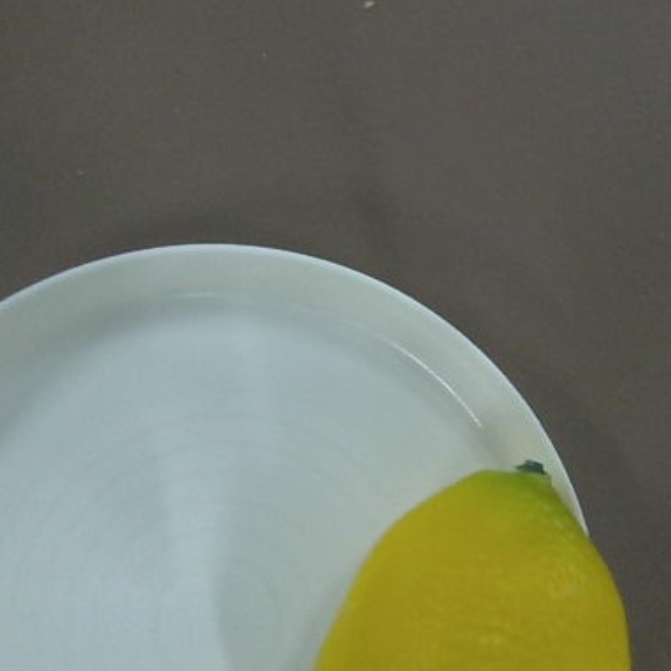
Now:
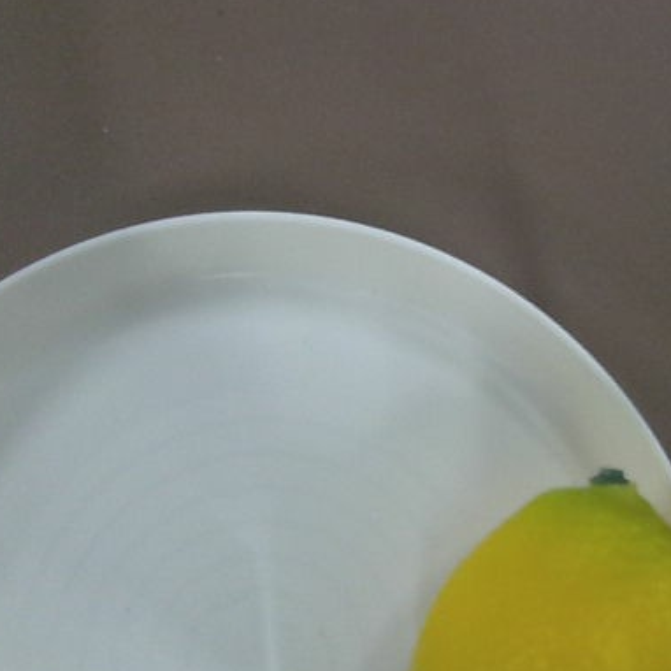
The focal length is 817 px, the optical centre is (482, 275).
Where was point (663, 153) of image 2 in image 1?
[553, 188]
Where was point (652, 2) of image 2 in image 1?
[544, 61]
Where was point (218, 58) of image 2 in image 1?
[177, 110]
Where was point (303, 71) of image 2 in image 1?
[250, 120]
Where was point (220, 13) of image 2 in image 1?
[178, 71]
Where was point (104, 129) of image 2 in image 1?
[79, 171]
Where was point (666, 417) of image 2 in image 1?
[556, 406]
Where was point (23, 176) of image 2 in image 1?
[9, 213]
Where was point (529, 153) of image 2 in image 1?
[442, 189]
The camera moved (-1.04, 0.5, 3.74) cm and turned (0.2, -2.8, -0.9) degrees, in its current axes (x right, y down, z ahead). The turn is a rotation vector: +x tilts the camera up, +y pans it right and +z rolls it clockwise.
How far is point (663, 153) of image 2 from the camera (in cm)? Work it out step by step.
Match in image 1: (553, 188)
Lens distortion: small
Corrected for the turn = (553, 188) rotated by (-0.2, 2.8, 0.9) degrees = (595, 192)
Shift in x = 595 - 663 = -68 px
Pixels from centre = 595 - 482 = 113 px
Depth = (focal length * move right - pixels from centre * move ahead) / shift = (817 * (-1.04) - 113 * 3.74) / (-68) = (-849.68 - 422.62) / (-68) = -1272.3 / (-68) = 18.7 cm
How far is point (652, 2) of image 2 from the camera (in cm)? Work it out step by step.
Match in image 1: (544, 61)
Lens distortion: small
Corrected for the turn = (544, 61) rotated by (-0.2, 2.8, 0.9) degrees = (588, 64)
Shift in x = 588 - 652 = -64 px
Pixels from centre = 588 - 482 = 106 px
Depth = (focal length * move right - pixels from centre * move ahead) / shift = (817 * (-1.04) - 106 * 3.74) / (-64) = (-849.68 - 396.44) / (-64) = -1246.12 / (-64) = 19.5 cm
